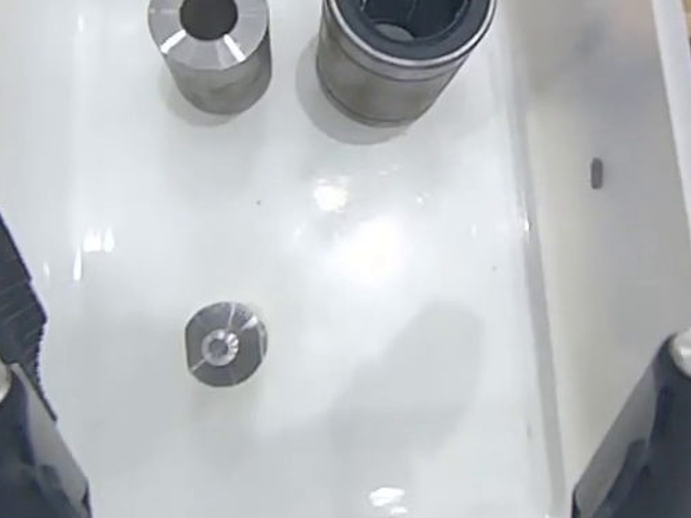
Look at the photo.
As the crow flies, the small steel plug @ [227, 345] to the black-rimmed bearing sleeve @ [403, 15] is 13 cm.
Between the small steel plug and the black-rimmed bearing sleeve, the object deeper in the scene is the black-rimmed bearing sleeve.
